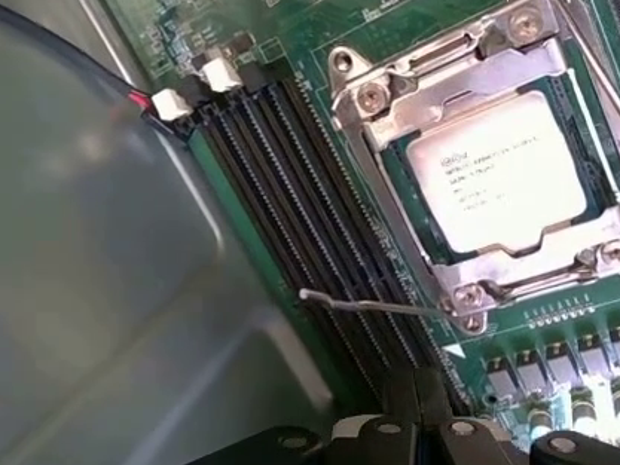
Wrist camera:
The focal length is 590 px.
camera range to the spot at [140, 329]: 17 cm
the spot at [269, 63] distance to camera: 17 cm
nearest pick (the spot at [241, 278], the spot at [356, 70]): the spot at [356, 70]
range to the spot at [422, 291]: 20 cm
distance between the spot at [194, 324] and the spot at [356, 70]: 9 cm
the spot at [378, 144] depth (from camera): 17 cm
